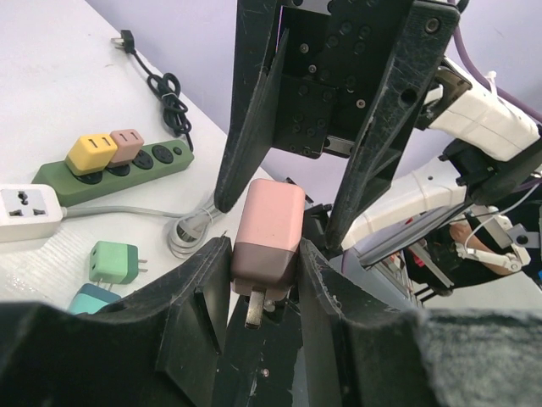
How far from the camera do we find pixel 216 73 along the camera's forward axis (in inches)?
28.66

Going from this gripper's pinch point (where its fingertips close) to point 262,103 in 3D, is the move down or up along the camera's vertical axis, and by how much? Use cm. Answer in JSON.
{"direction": "up", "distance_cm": 6.8}

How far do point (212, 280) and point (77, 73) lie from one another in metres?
0.567

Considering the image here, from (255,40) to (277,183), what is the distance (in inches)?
2.88

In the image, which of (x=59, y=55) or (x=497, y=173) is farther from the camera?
(x=59, y=55)

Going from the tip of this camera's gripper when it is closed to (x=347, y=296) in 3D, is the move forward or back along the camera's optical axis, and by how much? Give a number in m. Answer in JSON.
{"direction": "back", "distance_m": 0.068}

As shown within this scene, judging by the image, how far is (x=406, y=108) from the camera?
0.154m

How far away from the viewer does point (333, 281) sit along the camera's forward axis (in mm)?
93

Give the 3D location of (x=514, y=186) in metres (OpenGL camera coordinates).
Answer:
(0.309, 0.025, -0.423)

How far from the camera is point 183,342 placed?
73mm

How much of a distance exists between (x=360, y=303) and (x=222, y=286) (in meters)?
0.060

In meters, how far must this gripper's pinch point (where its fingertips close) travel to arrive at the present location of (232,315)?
0.350

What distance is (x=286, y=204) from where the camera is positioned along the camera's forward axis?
0.456 ft

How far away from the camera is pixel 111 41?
0.642 metres

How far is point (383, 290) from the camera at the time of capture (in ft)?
2.831

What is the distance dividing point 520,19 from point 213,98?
2.070 feet

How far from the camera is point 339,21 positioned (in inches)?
6.54

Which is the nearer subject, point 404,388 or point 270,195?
point 404,388

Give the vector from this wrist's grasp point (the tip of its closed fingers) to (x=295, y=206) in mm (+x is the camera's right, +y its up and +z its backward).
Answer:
(13, 16, 10)

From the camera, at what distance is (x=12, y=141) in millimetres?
384

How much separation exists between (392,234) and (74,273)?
26.88 inches

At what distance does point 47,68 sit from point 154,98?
18.2 centimetres

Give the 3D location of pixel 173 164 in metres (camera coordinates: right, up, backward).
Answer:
(-0.159, 0.067, -0.521)

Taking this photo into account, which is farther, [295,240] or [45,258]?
[45,258]

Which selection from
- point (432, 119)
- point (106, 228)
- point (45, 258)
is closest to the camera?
point (432, 119)

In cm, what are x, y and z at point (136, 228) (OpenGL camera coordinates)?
(-18.2, -2.9, -43.7)

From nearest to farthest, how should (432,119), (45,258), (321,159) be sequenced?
(432,119) → (45,258) → (321,159)
